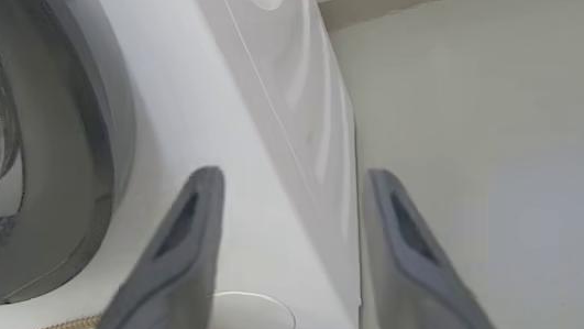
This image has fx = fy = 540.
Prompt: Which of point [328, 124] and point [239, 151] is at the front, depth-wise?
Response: point [239, 151]

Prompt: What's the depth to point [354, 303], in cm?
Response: 57.2 cm

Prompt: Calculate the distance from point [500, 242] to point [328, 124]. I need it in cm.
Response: 22.9 cm

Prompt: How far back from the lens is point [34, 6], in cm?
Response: 29.8 cm

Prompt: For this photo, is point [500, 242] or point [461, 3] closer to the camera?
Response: point [500, 242]

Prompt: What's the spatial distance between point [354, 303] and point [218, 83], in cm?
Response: 30.0 cm

